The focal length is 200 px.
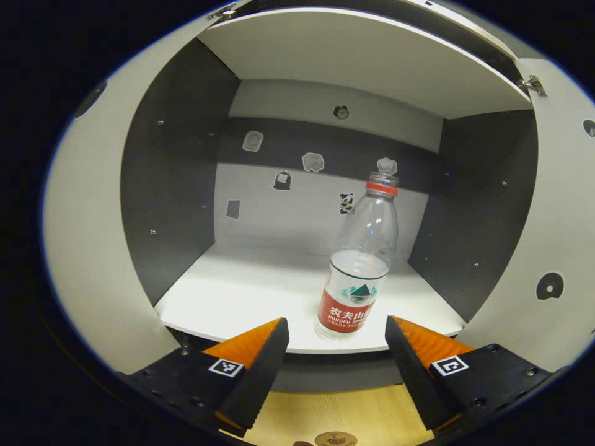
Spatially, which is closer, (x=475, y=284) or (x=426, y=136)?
(x=475, y=284)

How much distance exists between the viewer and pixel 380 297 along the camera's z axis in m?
0.302

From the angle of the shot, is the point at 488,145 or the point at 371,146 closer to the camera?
the point at 488,145

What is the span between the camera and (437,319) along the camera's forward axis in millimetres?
230

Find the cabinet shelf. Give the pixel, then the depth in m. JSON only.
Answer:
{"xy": [238, 297], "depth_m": 0.276}

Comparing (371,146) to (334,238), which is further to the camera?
(334,238)

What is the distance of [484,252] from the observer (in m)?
0.204

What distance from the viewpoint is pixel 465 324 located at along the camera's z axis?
0.653 ft

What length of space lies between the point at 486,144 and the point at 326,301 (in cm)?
39.6

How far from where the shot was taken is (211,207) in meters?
0.410

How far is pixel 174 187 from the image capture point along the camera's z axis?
253mm

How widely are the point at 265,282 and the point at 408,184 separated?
381 millimetres

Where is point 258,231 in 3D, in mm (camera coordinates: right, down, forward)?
(-89, 22, 438)

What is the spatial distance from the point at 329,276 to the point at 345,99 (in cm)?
40.7

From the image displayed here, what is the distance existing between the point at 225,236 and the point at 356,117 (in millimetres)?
419

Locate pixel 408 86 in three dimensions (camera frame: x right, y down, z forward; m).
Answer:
(0.192, -0.304, 0.247)

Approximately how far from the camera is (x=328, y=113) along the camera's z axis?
359mm

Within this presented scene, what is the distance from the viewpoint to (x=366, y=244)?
0.531ft
